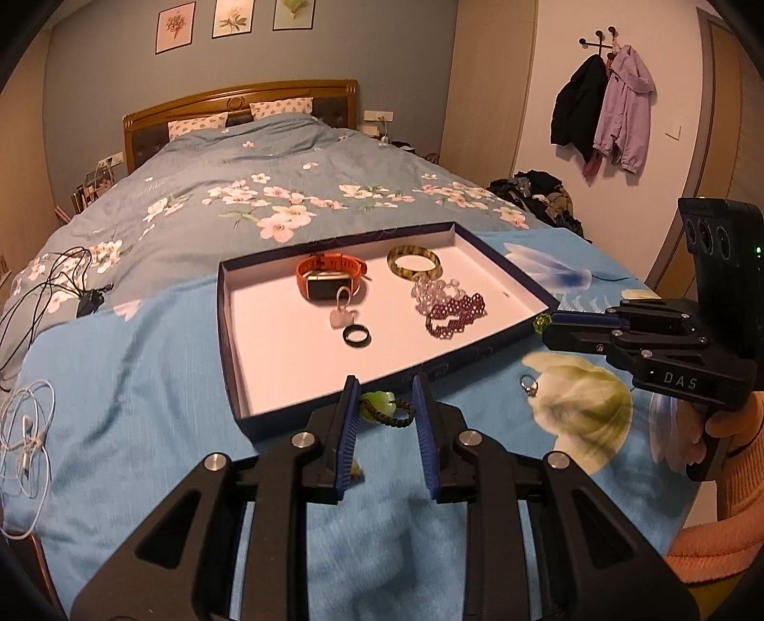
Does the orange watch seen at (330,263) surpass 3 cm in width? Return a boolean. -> True
